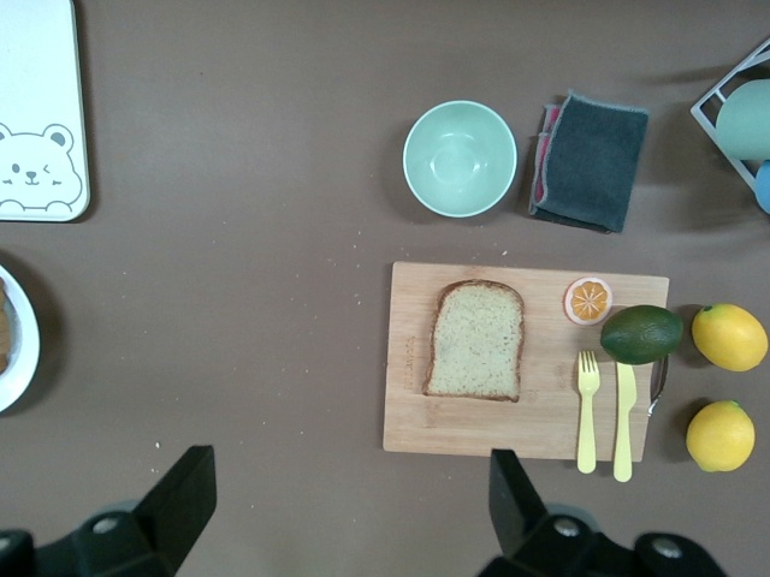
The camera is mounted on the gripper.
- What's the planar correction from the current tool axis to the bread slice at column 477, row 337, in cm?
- right: 11.7 centimeters, down: 3.8 centimeters
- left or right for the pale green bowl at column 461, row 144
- right
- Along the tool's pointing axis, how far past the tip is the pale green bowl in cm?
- around 38.3 centimeters
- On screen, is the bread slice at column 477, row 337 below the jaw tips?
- no
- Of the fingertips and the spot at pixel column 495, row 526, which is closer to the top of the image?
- the fingertips
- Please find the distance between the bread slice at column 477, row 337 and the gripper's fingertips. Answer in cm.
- around 39.2 centimeters
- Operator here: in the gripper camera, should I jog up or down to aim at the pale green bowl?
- up
